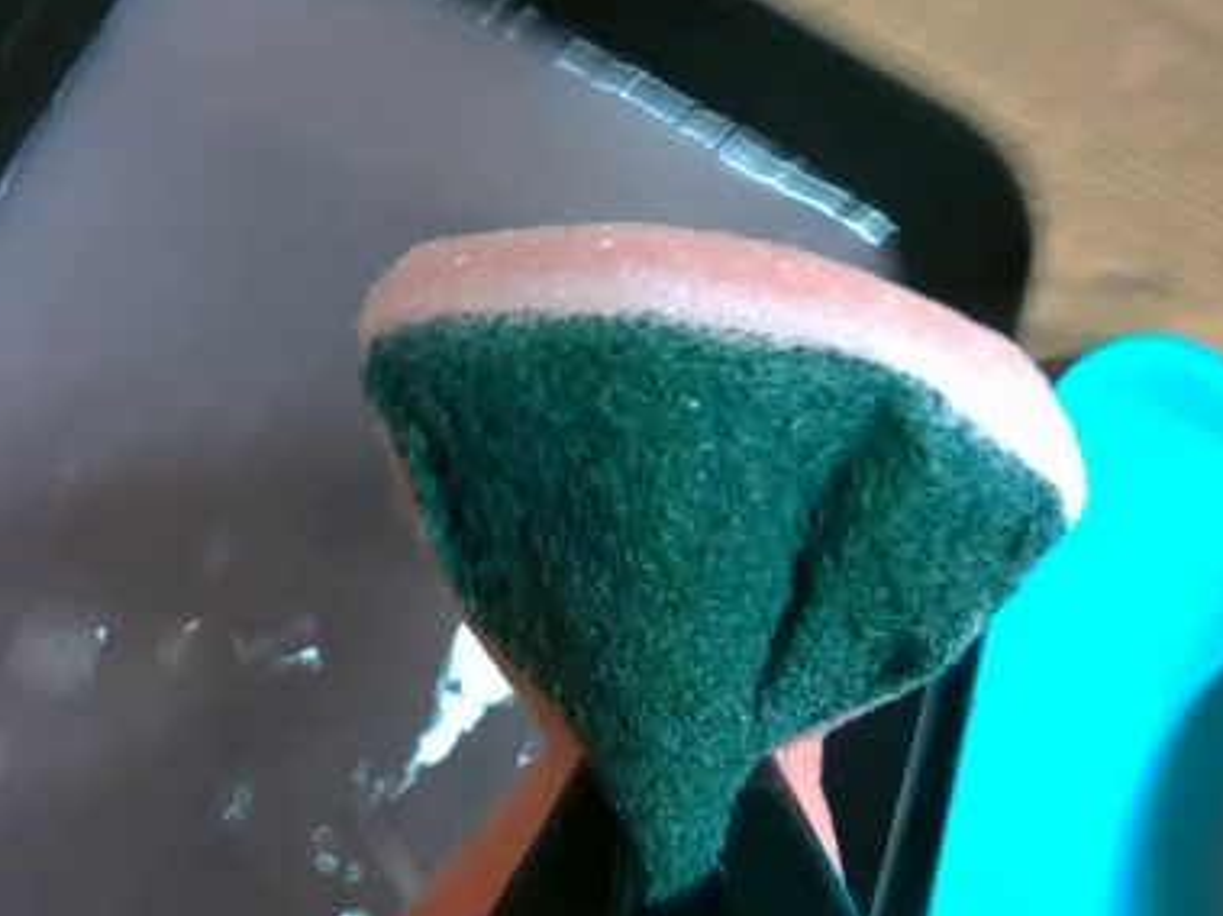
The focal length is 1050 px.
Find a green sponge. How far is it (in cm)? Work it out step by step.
Pixel: (743, 533)
Edge pixels: (490, 641), (905, 374)
Apparent span = √((905 - 490)² + (641 - 374)²) = 493 px
Physical span ≈ 3.5 cm
Distance from the camera = focal length · physical span / apparent span = 1050 · 3.5 / 493 = 7.5 cm
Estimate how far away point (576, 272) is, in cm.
6.7
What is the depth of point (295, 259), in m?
0.198
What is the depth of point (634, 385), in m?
0.066
